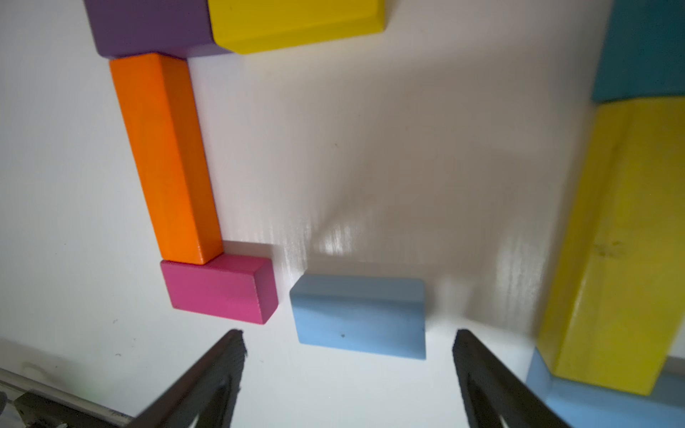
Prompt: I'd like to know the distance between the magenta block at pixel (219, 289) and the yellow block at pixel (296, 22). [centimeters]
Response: About 11.7 cm

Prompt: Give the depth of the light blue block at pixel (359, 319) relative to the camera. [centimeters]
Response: About 10.4 cm

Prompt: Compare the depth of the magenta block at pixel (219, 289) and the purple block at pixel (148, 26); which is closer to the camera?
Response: The purple block

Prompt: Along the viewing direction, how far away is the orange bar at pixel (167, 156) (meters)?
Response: About 0.109 m

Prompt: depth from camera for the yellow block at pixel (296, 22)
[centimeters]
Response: About 8.1 cm

